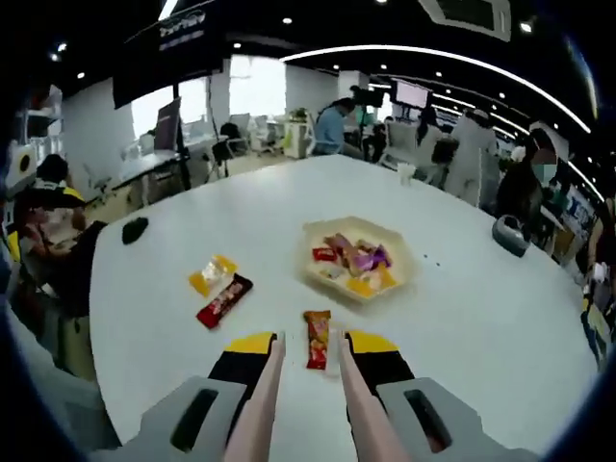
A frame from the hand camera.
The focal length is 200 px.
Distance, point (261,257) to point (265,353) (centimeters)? Taking depth into account, point (261,257) and point (265,353) are 39.0 cm apart.
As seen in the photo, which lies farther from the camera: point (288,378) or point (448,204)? Of point (288,378) and point (448,204), the more distant from the viewpoint is point (448,204).
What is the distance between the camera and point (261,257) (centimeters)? Point (261,257) has a depth from the camera of 45.5 cm.
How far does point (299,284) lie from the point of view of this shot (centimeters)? The distance between the lens and point (299,284) is 36.2 cm.
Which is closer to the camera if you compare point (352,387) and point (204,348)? In this photo, of point (352,387) and point (204,348), the one closer to the camera is point (352,387).
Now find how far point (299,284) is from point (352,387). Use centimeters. The distance of point (352,387) from point (299,284) is about 30.8 cm.
